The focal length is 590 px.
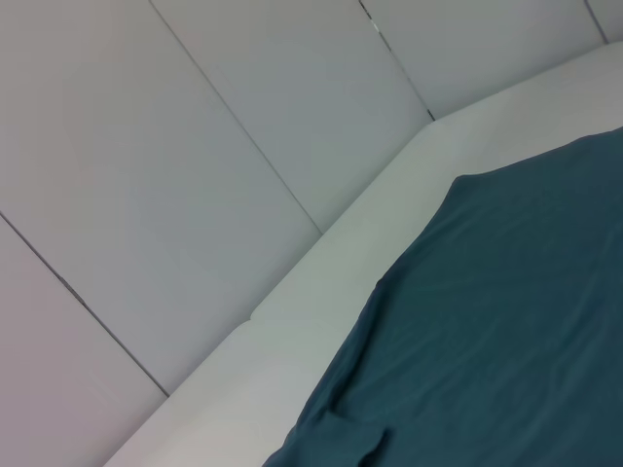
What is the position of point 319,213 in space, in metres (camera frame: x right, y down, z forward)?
(0.005, -0.041, 1.076)

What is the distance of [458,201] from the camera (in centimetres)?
74.0

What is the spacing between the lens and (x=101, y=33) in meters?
0.877

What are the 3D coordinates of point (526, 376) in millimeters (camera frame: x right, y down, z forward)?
(144, 97, 410)

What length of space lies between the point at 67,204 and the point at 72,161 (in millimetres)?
62

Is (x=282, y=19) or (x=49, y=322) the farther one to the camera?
(x=282, y=19)

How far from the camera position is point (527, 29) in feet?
3.213

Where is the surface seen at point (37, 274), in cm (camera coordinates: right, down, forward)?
(-37.8, 5.2, 80.5)

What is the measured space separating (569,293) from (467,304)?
3.92 inches

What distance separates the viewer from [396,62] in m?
1.200

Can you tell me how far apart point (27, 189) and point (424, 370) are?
0.603 meters

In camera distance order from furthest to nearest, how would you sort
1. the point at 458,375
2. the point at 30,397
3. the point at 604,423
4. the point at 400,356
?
the point at 30,397, the point at 400,356, the point at 458,375, the point at 604,423

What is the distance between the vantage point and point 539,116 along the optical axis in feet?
2.766

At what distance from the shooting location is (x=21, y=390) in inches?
30.66

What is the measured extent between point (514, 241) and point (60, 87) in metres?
0.649

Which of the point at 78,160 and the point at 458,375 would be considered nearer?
the point at 458,375

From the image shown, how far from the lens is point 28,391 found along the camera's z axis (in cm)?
78.4

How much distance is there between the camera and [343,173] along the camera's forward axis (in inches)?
43.89

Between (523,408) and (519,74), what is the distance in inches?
31.32

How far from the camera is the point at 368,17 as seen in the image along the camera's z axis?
116.9 centimetres

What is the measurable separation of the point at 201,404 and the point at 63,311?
0.778ft

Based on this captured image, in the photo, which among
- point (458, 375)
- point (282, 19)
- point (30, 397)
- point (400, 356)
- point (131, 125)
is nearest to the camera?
point (458, 375)

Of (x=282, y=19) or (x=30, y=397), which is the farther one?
(x=282, y=19)
